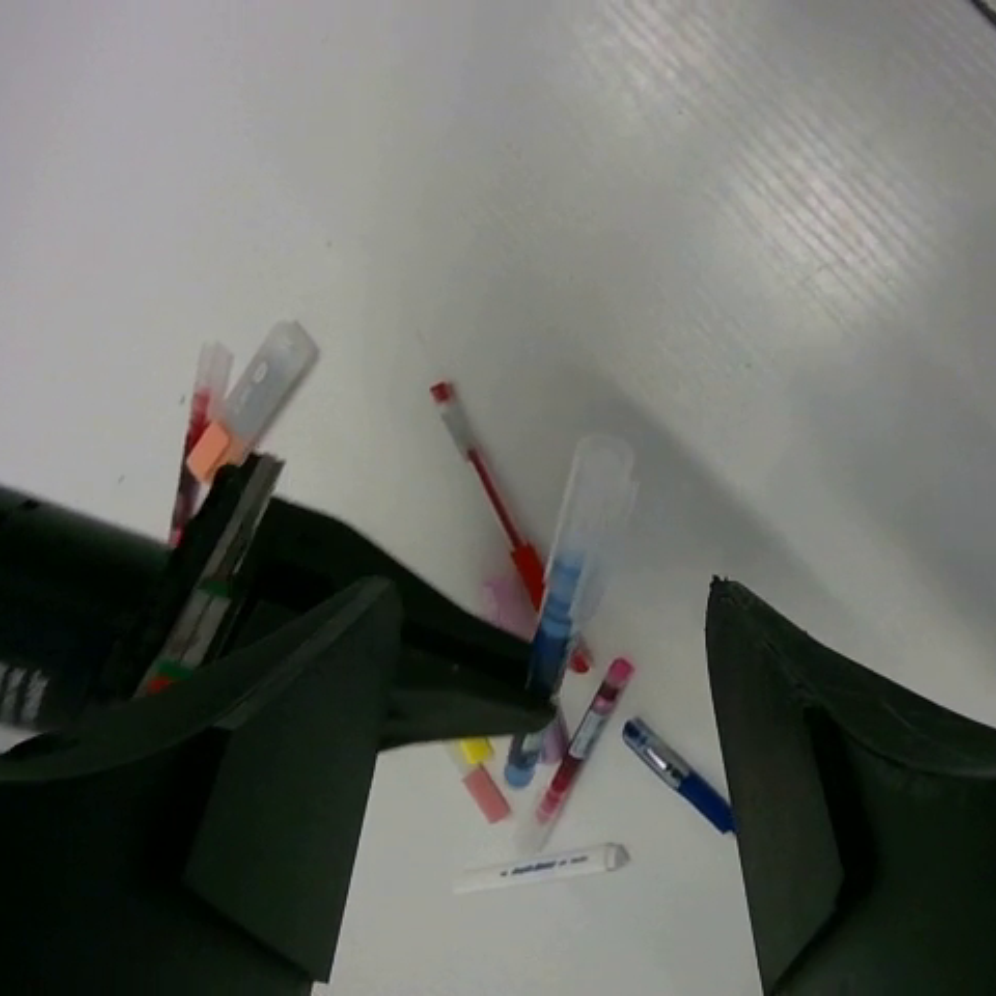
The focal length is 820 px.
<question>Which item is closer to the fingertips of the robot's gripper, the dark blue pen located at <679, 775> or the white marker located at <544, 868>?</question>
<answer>dark blue pen</answer>
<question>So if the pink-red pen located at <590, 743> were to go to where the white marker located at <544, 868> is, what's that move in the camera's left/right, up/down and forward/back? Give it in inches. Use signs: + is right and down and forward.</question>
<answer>(-1.0, +3.2, +1.8)</answer>
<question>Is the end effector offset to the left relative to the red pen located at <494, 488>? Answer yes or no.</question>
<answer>no</answer>
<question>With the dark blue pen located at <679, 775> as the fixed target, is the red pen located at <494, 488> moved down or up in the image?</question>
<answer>down</answer>
